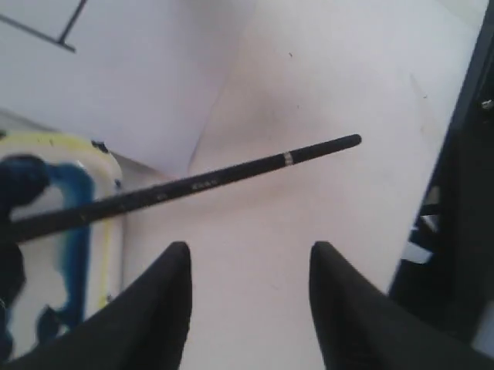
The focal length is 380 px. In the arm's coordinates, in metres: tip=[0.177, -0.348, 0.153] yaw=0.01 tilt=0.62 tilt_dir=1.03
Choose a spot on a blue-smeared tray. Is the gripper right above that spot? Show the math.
Blue-smeared tray: pixel (50, 171)
Going straight down, the gripper lands at: (177, 249)
Gap right in the image ≈ -0.074 m
Gap up in the image ≈ 0.046 m
Image right, in the arm's axes = (cos(yaw), sin(yaw)) = (cos(0.01), sin(0.01)) = (1.000, 0.010)
Image up, in the arm's axes = (-sin(yaw), cos(yaw)) = (-0.010, 1.000)
Move = gap right × image right + gap up × image up = -0.074 × (1.000, 0.010) + 0.046 × (-0.010, 1.000) = (-0.074, 0.045) m
Target = tip + move = (0.177, -0.348) + (-0.074, 0.045) = (0.103, -0.303) m
Length of the move = √((-0.074)² + 0.045²) = 0.087 m
Lined up (within 0.02 m)? 0.087 ≥ 0.02, so no
